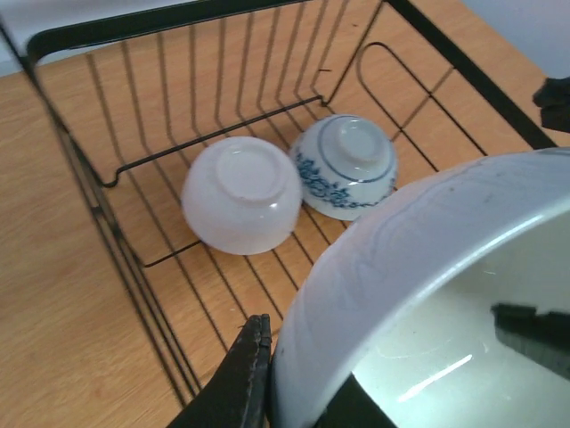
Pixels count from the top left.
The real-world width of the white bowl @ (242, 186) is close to 9.9 cm.
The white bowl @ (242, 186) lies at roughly 28.2 cm from the camera.
